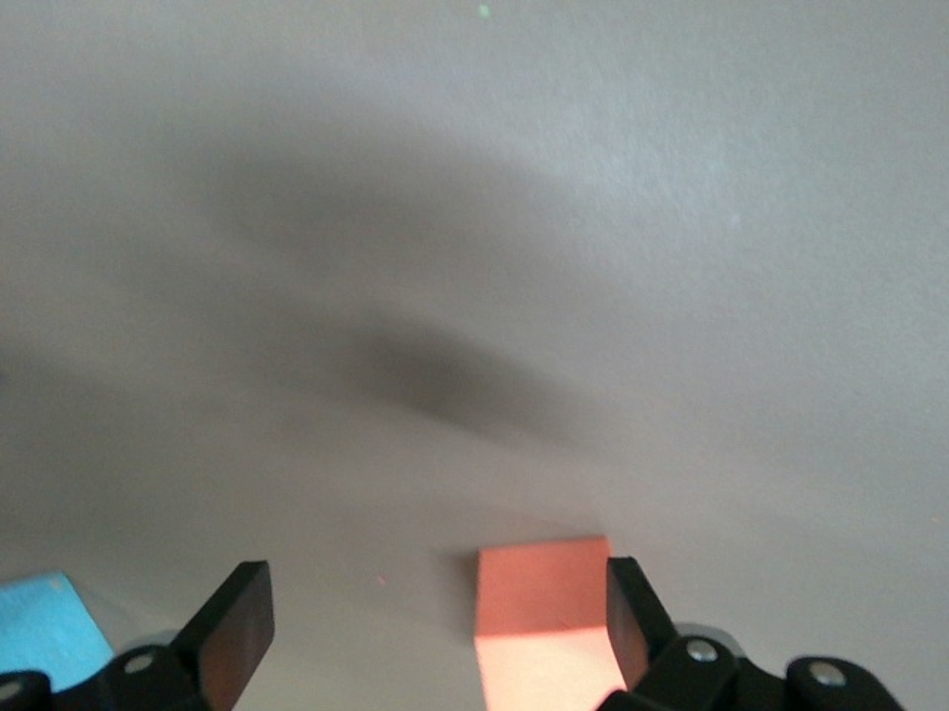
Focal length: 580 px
TCP delta to the orange block = right by 0.038 m, then down by 0.067 m, then forward by 0.065 m
